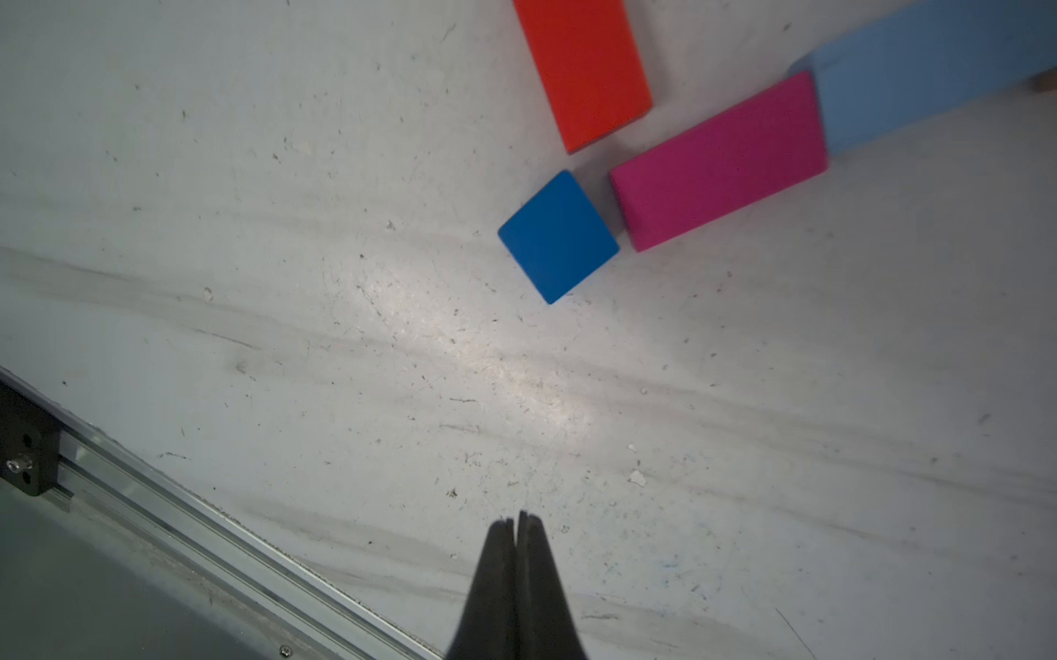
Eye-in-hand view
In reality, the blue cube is 3.0cm wide.
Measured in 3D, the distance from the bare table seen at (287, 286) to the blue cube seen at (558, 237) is 13.6cm.
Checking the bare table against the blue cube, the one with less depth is the blue cube.
